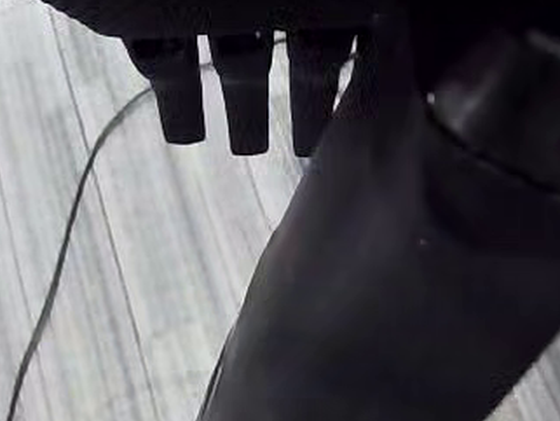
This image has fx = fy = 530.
[INFO] camera-to-point at (360,27) distance: 77 millimeters
[INFO] closest to lens, the point at (20,30) or the point at (452,306): the point at (452,306)
[INFO] the point at (292,306) distance from viewpoint: 79 millimeters
[INFO] depth reading for the point at (503,266): 58 millimeters
